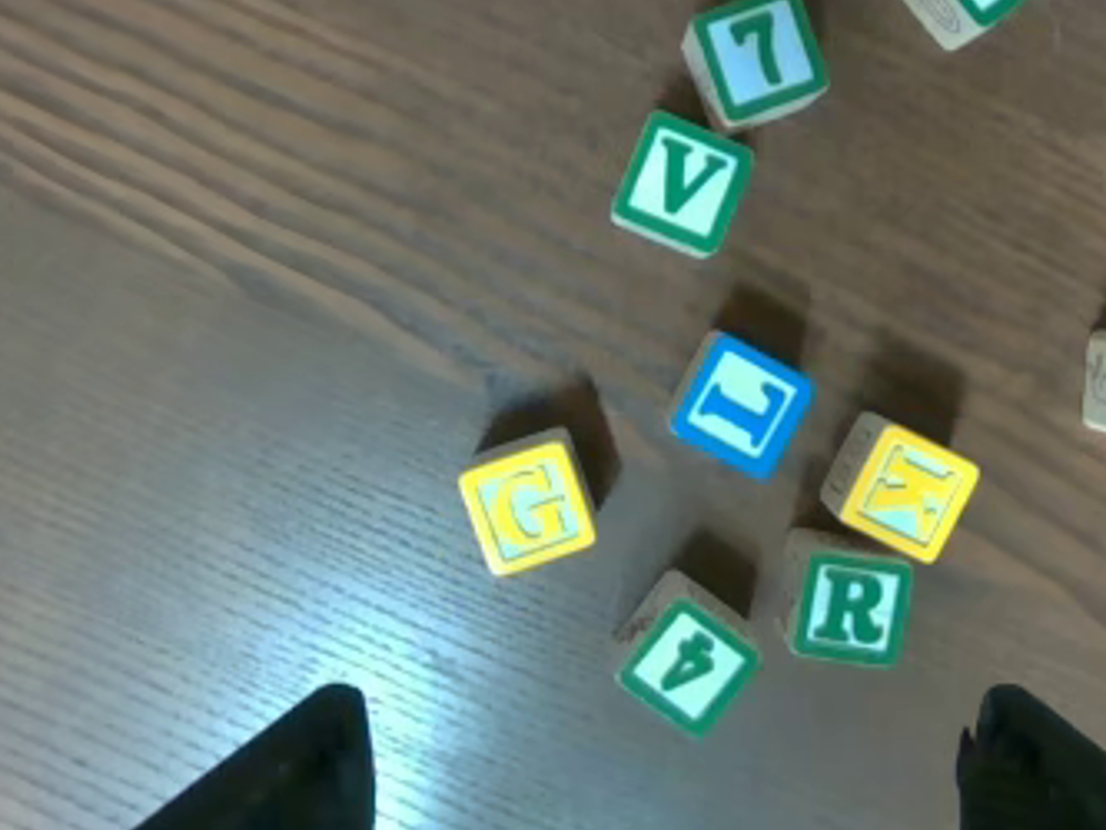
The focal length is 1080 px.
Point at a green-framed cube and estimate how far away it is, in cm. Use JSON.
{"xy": [692, 167], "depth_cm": 28.6}
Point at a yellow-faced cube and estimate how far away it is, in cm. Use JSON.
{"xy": [523, 483], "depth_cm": 29.0}
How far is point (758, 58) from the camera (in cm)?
28.5
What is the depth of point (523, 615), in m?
0.323
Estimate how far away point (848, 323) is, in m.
0.322
